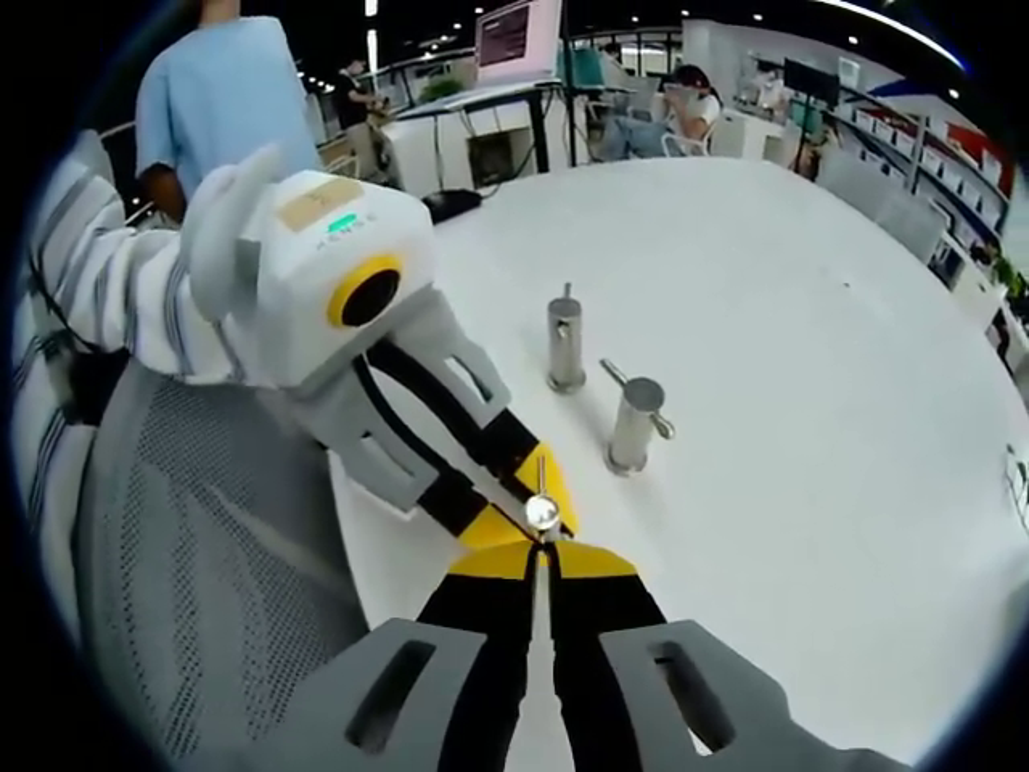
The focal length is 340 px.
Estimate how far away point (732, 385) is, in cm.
21.7
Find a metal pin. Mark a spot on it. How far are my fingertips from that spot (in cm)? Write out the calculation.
Where the fingertips would meet: pixel (542, 547), depth ≈ 12.5 cm
Metal pin: pixel (566, 377), depth ≈ 21.8 cm
Forward = object depth - fingertip depth = 21.8 - 12.5 = 9.3 cm
Right of the fingertips ≈ 1.8 cm
Down from the fingertips ≈ -7.1 cm
Total distance = √(forward² + right² + down²) = √(9.3² + 1.8² + (-7.1)²) = 11.8 cm
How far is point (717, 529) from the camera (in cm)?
16.0
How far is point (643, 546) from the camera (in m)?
0.16
